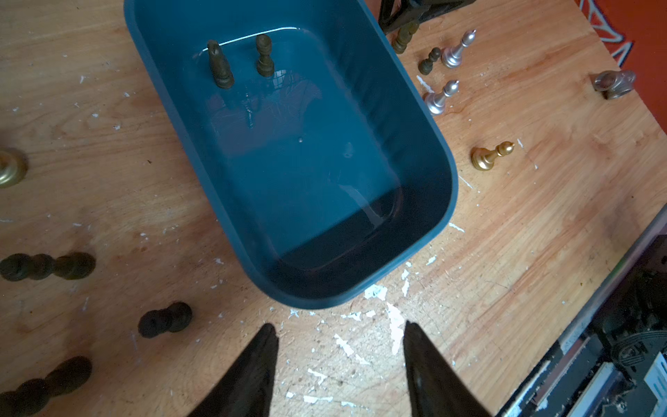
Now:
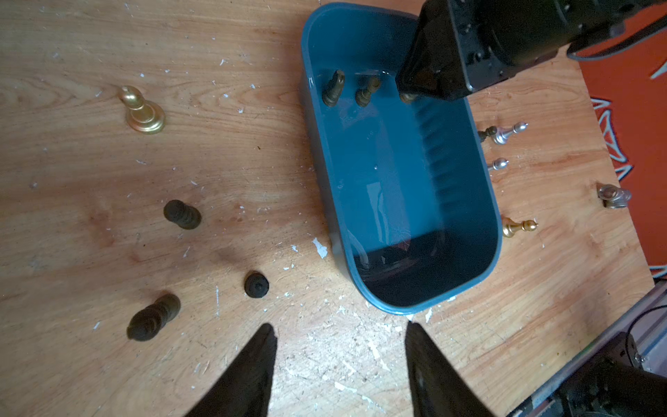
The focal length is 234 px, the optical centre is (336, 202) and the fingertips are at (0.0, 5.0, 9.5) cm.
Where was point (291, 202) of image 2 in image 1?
[204, 210]
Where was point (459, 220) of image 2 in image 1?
[411, 168]
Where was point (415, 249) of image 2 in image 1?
[375, 216]
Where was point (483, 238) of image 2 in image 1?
[437, 179]
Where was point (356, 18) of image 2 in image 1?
out of view
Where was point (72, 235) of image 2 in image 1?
out of view
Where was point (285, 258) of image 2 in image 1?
[210, 276]
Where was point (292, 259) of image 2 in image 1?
[218, 273]
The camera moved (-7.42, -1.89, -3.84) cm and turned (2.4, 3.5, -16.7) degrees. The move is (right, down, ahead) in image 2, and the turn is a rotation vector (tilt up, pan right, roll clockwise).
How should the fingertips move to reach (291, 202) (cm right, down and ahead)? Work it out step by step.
In image 1: (204, 210)
Lens distortion: small
Without the rotation = (204, 210) rotated by (-2.4, -3.5, 16.7) degrees = (187, 178)
Shift in x = 187 - 291 = -104 px
Pixels from centre = 187 - 336 = -149 px
Depth = (focal length × move right - pixels from centre × move ahead) / shift = (234 × (-7.42) - (-149) × (-3.84)) / (-104) = (-1736.28 - 572.16) / (-104) = -2308.44 / (-104) = 22.2 cm
Right of the camera = (x - centre x) × depth / focal length = (291 - 336) × 22.2 / 234 = -4.3 cm
Down from the camera = (y - centre y) × depth / focal length = (202 - 202) × 22.2 / 234 = 0.0 cm
From the fingertips = (right, down, depth) - fingertips = (-4.3, 0.0, 22.2) - (0.0, 5.0, 9.5) = (-4.3, -5.0, 12.7) cm
Is that point where the fingertips would close? no
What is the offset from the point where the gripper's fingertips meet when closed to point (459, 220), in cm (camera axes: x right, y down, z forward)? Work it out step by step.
In image 1: (411, 168)
Lens distortion: small
Without the rotation = (411, 168) rotated by (-2.4, -3.5, 16.7) degrees = (401, 199)
Shift in x = 401 - 459 = -58 px
Pixels from centre = 401 - 336 = 65 px
Depth = (focal length × move right - pixels from centre × move ahead) / shift = (234 × (-7.42) - 65 × (-3.84)) / (-58) = (-1736.28 - (-249.6)) / (-58) = -1486.68 / (-58) = 25.6 cm
Right of the camera ≈ 13.4 cm
Down from the camera ≈ 1.8 cm
From the fingertips = (right, down, depth) - fingertips = (13.4, 1.8, 25.6) - (0.0, 5.0, 9.5) = (13.4, -3.2, 16.1) cm
Is that point where the fingertips would close? no
